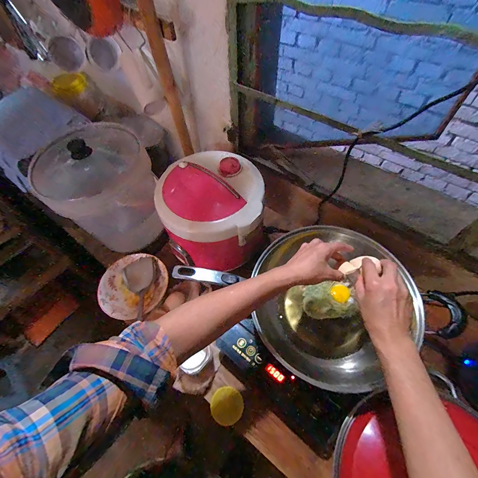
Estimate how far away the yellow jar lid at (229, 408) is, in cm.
52.7
